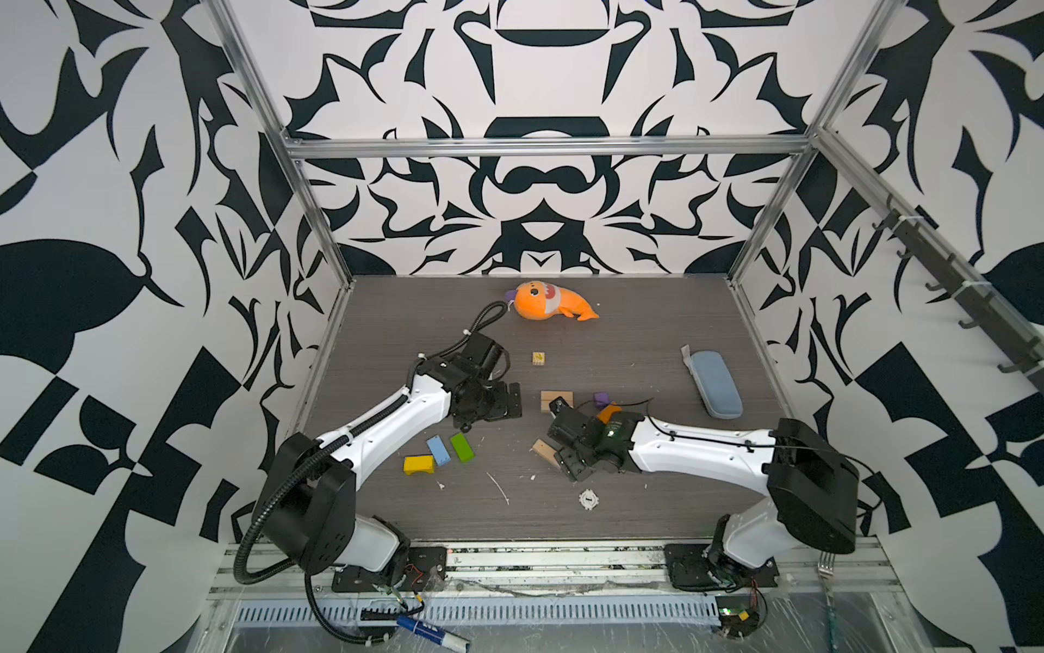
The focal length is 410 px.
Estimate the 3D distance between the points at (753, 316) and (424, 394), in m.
1.041
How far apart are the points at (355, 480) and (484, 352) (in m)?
0.282
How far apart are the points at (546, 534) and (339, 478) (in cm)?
50.9
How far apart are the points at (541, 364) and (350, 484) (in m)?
0.639
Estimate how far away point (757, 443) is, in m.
0.479
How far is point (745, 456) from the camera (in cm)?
47.6
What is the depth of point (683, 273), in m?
1.278
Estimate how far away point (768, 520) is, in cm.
53.8
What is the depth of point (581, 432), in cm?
65.3
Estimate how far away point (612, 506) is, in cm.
82.3
